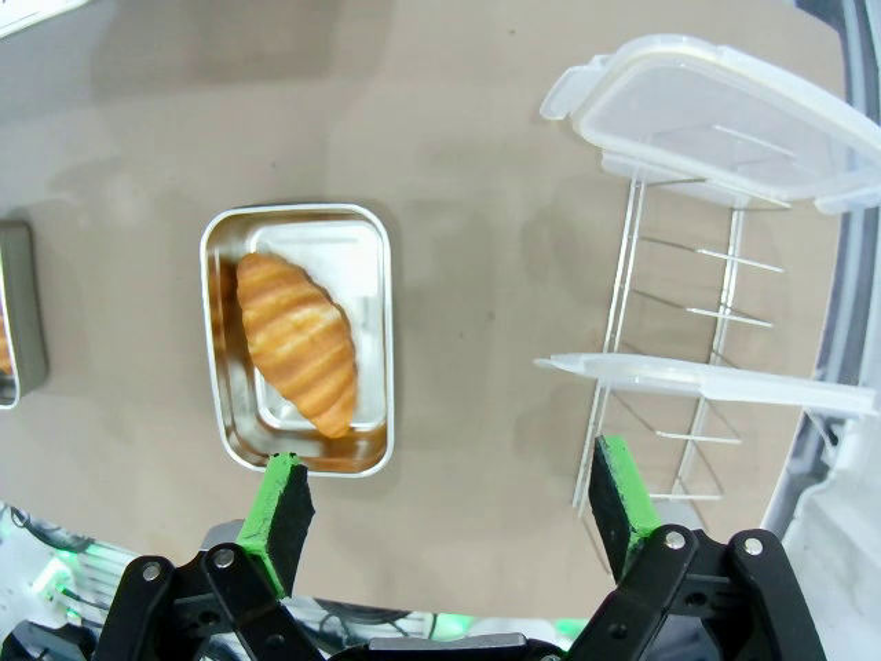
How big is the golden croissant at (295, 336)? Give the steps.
Real size ≈ 12.6 cm
Edges: (236, 273), (355, 400)
Size in the image = √((355 - 236)² + (400 - 273)²) = 174 px
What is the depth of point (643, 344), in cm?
36.4
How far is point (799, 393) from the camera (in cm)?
20.3
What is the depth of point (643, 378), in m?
0.22
